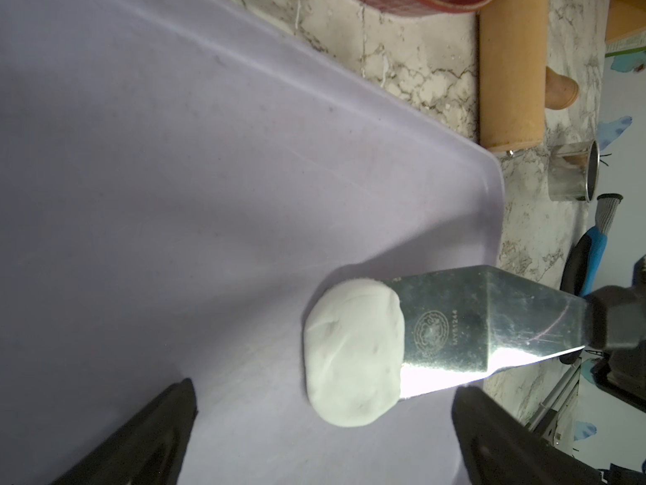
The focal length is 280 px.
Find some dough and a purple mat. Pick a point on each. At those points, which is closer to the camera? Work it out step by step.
Dough: at (351, 352), depth ≈ 12.6 cm
Purple mat: at (134, 179), depth ≈ 8.4 cm
Comparison: 8.4 < 12.6
Closer to the camera: purple mat
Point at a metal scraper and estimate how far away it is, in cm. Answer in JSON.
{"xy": [481, 322], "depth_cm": 13.9}
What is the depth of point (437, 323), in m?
0.139
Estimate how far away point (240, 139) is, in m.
0.103
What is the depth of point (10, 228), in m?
0.069
